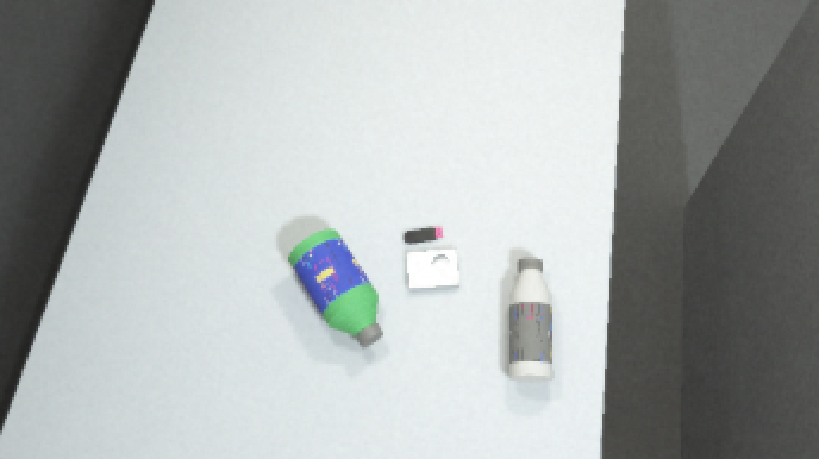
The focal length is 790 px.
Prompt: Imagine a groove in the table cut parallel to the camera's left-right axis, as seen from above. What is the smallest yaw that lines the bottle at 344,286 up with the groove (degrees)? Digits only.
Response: 57

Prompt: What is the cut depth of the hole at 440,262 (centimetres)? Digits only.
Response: 1.3

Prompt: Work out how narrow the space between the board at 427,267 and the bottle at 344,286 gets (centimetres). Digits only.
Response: 3.9

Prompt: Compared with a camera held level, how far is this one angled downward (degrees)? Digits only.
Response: 70

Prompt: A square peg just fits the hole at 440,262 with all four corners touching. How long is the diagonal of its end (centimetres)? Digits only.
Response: 2.3

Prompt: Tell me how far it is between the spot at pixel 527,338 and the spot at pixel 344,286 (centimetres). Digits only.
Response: 21.9

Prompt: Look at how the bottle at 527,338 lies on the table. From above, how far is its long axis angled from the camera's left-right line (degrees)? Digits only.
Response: 87

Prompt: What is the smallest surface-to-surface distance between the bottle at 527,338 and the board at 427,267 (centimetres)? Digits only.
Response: 6.4

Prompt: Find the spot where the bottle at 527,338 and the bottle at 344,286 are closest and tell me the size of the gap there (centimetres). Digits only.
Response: 14.7

